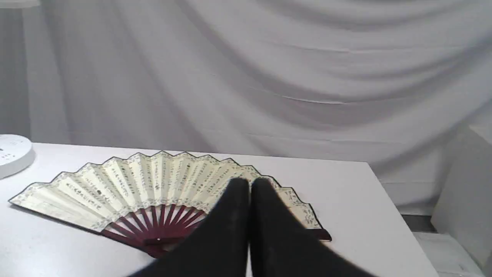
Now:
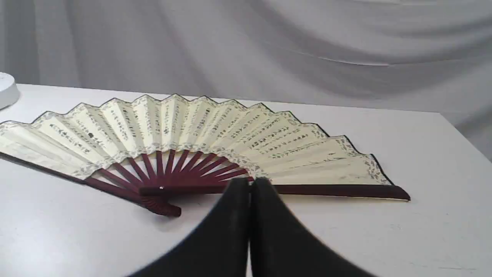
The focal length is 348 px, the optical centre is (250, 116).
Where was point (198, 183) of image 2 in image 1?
[184, 234]
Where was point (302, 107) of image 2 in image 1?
[262, 160]
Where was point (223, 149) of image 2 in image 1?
[201, 203]
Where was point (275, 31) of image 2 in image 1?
[245, 74]
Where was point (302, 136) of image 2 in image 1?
hidden
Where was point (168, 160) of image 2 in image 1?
[161, 213]
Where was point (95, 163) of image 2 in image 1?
[106, 217]
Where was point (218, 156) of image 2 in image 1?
[197, 209]
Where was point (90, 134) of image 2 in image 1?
[99, 191]
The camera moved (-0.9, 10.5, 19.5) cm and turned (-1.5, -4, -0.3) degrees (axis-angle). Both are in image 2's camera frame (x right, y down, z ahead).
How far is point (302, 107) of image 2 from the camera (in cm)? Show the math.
In image 1: (262, 160)
Lens distortion: small
Without the rotation = (262, 160) rotated by (1.5, 4, 0.3) degrees = (286, 151)
Parallax in y = 151 − 107 = 44 px
Pixels from centre = 151 − 116 = 35 px
Depth = (focal length × move down − pixels from centre × move ahead) / parallax = (348 × 10.5 − 35 × 19.5) / 44 = (3654 − 682.5) / 44 = 2971.5 / 44 = 67.5 cm
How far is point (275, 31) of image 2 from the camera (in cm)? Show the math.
In image 1: (245, 74)
Lens distortion: small
Without the rotation = (245, 74) rotated by (1.5, 4, 0.3) degrees = (270, 65)
Parallax in y = 65 − 31 = 34 px
Pixels from centre = 65 − 116 = -51 px
Depth = (focal length × move down − pixels from centre × move ahead) / parallax = (348 × 10.5 − (-51) × 19.5) / 34 = (3654 − (-994.5)) / 34 = 4648.5 / 34 = 136.7 cm
